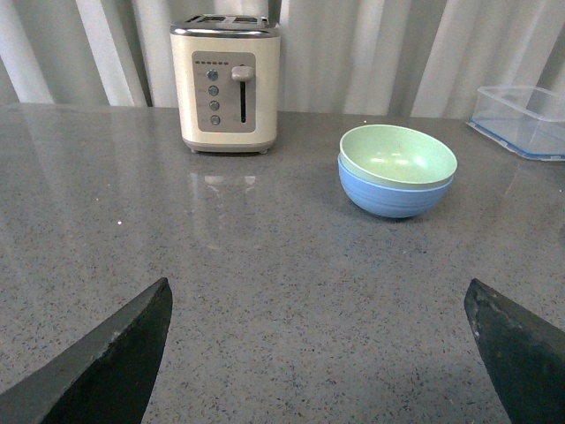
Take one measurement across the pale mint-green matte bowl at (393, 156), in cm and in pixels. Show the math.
True size ~ 13.8 cm
Edge pixels: (340, 146), (455, 168)
Apparent size = sqrt((455 - 340)**2 + (168 - 146)**2) = 117 px
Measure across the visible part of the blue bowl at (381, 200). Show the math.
True size ~ 11.5 cm
Edge pixels: (340, 181), (438, 201)
Apparent size = sqrt((438 - 340)**2 + (201 - 181)**2) = 100 px
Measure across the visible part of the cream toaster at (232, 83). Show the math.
True size ~ 14.4 cm
Edge pixels: (176, 82), (277, 84)
Apparent size = sqrt((277 - 176)**2 + (84 - 82)**2) = 101 px
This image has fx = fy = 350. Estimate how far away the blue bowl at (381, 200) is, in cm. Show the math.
Distance from the camera = focal length * true size / apparent size = 350 * 11.5 / 100 = 40.2 cm
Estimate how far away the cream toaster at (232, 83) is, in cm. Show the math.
Distance from the camera = focal length * true size / apparent size = 350 * 14.4 / 101 = 49.9 cm
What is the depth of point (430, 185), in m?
0.381
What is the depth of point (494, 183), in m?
0.526
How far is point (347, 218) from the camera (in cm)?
42.2
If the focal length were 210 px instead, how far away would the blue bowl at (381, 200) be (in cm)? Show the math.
Distance from the camera = focal length * true size / apparent size = 210 * 11.5 / 100 = 24.1 cm
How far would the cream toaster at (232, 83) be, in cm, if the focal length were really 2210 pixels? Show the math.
Distance from the camera = focal length * true size / apparent size = 2210 * 14.4 / 101 = 315.1 cm
